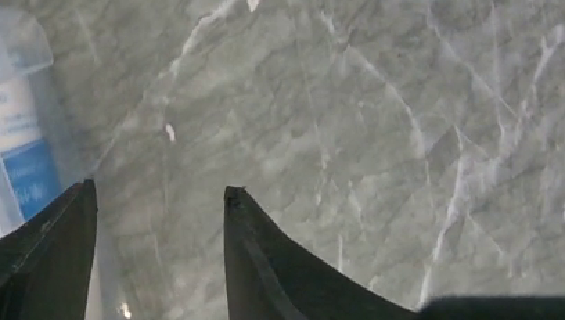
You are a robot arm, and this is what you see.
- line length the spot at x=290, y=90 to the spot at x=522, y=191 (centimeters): 12.4
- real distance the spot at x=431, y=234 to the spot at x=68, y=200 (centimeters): 22.7
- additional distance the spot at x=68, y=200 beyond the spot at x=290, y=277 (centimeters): 3.4
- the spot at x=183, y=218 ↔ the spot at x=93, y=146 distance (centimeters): 5.8
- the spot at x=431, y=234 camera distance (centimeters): 31.7
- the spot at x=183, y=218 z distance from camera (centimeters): 30.1
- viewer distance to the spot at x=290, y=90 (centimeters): 29.1
